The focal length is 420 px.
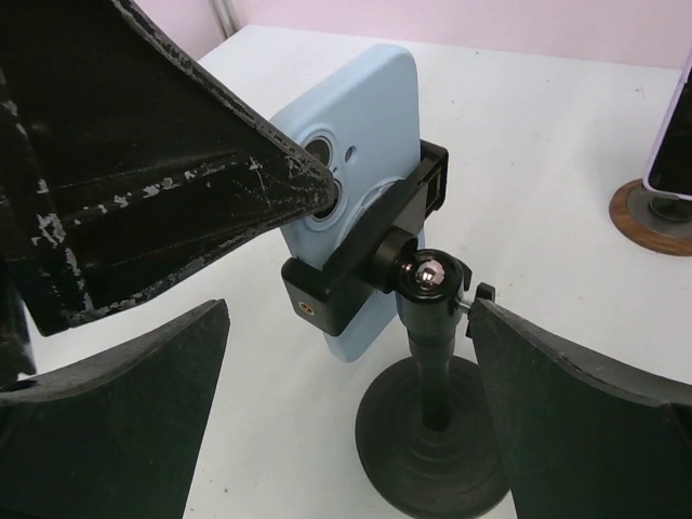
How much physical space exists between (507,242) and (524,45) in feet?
1.152

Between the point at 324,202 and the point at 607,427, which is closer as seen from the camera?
the point at 607,427

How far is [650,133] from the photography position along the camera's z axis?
447 millimetres

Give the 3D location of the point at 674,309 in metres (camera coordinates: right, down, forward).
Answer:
(0.250, 0.037, 0.323)

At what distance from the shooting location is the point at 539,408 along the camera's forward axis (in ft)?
0.316

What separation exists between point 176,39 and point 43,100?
2.652ft

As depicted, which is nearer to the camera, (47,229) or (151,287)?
(47,229)

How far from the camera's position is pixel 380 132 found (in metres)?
0.157

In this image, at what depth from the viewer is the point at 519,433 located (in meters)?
0.107

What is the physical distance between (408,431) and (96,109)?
10.70 inches

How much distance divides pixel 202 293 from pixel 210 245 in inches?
12.57

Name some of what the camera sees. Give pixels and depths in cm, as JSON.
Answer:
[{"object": "black phone stand", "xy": [433, 434], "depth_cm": 29.0}]

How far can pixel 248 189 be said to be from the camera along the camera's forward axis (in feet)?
0.386

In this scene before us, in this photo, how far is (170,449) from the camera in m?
0.104

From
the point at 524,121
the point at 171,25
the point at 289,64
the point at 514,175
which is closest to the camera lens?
the point at 514,175

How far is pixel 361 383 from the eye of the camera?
330mm

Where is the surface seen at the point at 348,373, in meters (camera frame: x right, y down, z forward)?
(-0.002, 0.088, 0.337)

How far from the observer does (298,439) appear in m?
0.311
